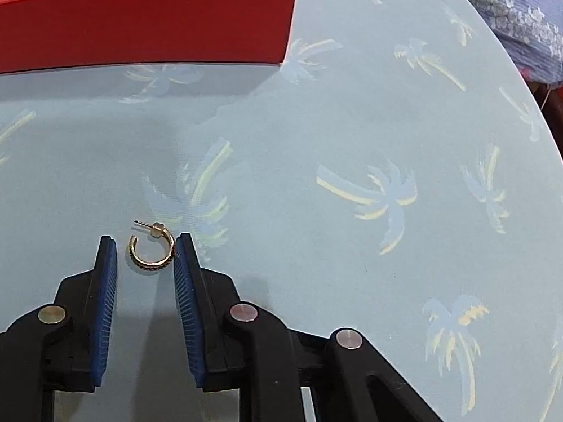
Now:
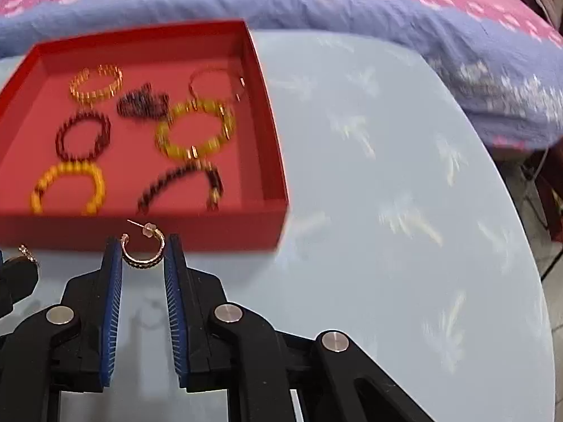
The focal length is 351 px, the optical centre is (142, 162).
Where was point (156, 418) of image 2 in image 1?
[133, 259]
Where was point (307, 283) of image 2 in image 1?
[323, 98]
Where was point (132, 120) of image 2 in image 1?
out of view
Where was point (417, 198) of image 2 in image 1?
[432, 48]
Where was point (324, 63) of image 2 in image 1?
out of view
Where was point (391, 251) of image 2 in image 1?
[413, 85]
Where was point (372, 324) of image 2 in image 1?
[406, 155]
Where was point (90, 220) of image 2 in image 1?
[60, 3]
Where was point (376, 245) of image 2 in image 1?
[396, 77]
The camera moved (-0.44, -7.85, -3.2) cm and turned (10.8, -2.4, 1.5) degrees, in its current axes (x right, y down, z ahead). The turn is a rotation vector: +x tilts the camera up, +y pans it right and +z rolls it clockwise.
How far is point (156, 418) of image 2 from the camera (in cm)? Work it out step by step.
Match in image 1: (133, 259)
Lens distortion: too large to triangulate
Depth ≈ 15.2 cm
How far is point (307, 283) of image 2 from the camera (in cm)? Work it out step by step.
Match in image 1: (323, 98)
Lens distortion: too large to triangulate
Depth ≈ 18.8 cm
